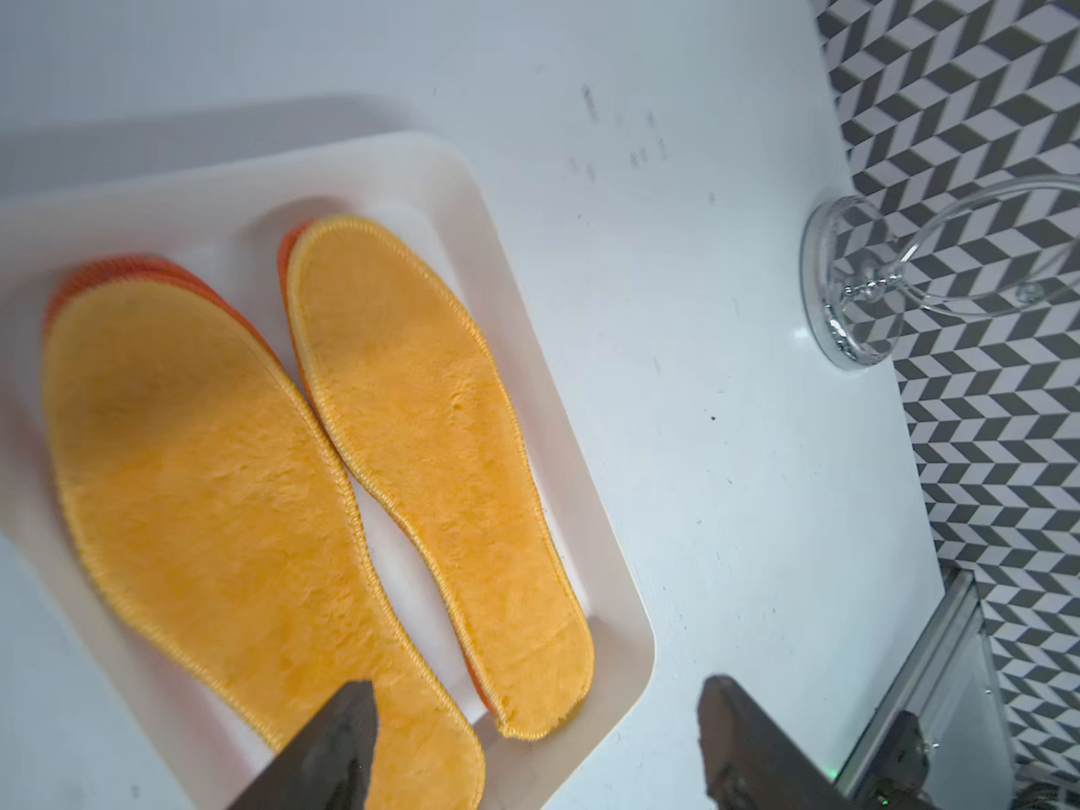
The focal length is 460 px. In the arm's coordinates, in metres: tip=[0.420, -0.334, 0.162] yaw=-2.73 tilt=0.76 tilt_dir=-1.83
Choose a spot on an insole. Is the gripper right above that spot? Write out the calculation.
Insole: at (208, 505)
Going straight down, the gripper lands at: (369, 576)
Gap right in the image: about -0.059 m
Gap up in the image: about 0.029 m
Image right, in the arm's axes = (cos(yaw), sin(yaw)) = (cos(-2.73), sin(-2.73)) = (-0.916, -0.400)
Image up, in the arm's axes = (-sin(yaw), cos(yaw)) = (0.400, -0.916)
Move = gap right * image right + gap up * image up = -0.059 * (-0.916, -0.400) + 0.029 * (0.400, -0.916) = (0.066, -0.003) m
Target = tip + move = (0.420, -0.334) + (0.066, -0.003) = (0.486, -0.337) m
Distance to move = sqrt(0.066^2 + (-0.003)^2) = 0.066 m
Lined up (within 0.02 m)? 0.066 >= 0.02, so no
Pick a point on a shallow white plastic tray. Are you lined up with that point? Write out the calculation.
Shallow white plastic tray: at (245, 199)
Going straight down, the gripper lands at: (369, 576)
Gap right in the image: about -0.054 m
Gap up in the image: about 0.142 m
Image right, in the arm's axes = (cos(yaw), sin(yaw)) = (cos(-2.73), sin(-2.73)) = (-0.916, -0.400)
Image up, in the arm's axes = (-sin(yaw), cos(yaw)) = (0.400, -0.916)
Move = gap right * image right + gap up * image up = -0.054 * (-0.916, -0.400) + 0.142 * (0.400, -0.916) = (0.106, -0.108) m
Target = tip + move = (0.420, -0.334) + (0.106, -0.108) = (0.526, -0.442) m
Distance to move = sqrt(0.106^2 + (-0.108)^2) = 0.151 m
Lined up (within 0.02 m)? 0.151 >= 0.02, so no
